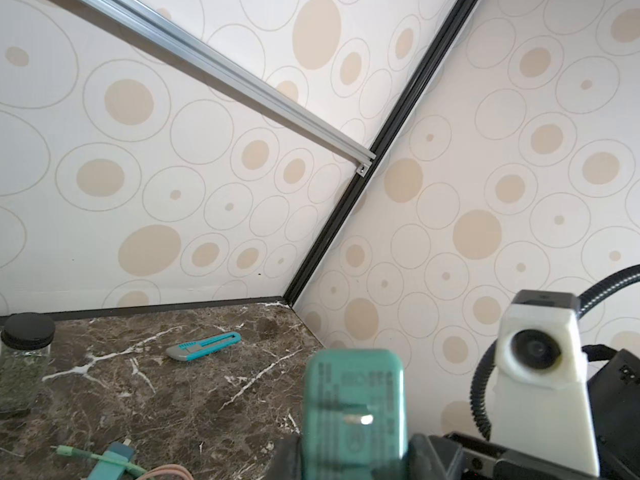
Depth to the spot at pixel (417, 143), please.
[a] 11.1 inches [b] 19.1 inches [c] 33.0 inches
[c] 33.0 inches

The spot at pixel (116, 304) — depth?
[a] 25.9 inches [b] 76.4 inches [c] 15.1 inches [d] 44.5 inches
[a] 25.9 inches

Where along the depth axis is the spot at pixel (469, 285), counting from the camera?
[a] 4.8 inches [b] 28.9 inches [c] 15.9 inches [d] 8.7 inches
[b] 28.9 inches

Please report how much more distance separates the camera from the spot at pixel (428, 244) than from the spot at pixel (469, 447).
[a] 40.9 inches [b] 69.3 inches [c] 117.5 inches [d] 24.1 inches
[d] 24.1 inches

